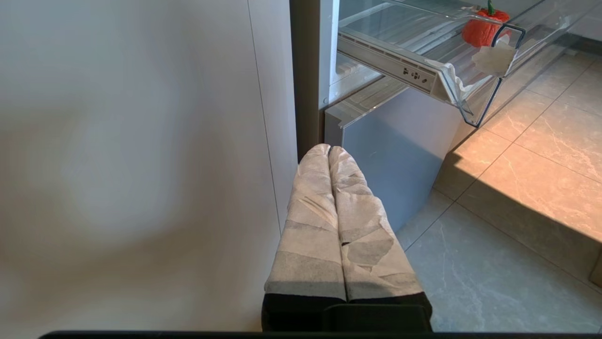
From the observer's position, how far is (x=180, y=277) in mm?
577

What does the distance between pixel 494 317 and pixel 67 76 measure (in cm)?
130.0

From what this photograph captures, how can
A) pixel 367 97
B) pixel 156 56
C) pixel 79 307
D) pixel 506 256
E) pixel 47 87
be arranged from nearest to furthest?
1. pixel 47 87
2. pixel 156 56
3. pixel 79 307
4. pixel 367 97
5. pixel 506 256

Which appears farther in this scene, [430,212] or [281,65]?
[430,212]

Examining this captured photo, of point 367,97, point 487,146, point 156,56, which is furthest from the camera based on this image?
point 487,146

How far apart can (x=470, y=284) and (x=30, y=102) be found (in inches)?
51.14

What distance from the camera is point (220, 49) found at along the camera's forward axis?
377mm

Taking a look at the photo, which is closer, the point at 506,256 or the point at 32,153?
the point at 32,153

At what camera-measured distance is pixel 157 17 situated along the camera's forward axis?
0.309m

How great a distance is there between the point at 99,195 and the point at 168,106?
0.137m

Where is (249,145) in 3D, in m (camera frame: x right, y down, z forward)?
(-0.080, -0.046, 0.509)

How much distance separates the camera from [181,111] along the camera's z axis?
0.388m

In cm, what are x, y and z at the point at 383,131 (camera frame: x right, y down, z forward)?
(17.4, -8.6, 63.1)

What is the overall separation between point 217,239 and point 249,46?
36.0 cm

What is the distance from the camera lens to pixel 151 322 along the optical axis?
0.593 m

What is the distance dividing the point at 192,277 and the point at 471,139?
1.545 metres

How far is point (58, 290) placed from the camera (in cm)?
40.9

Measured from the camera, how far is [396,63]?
472 millimetres

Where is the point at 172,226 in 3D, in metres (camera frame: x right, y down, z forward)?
(-0.199, 0.084, 0.489)

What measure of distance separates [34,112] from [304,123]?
401mm

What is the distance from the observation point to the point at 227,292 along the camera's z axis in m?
0.732

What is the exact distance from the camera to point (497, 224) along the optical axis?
4.188 feet

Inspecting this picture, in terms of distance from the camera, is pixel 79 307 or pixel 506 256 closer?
pixel 79 307
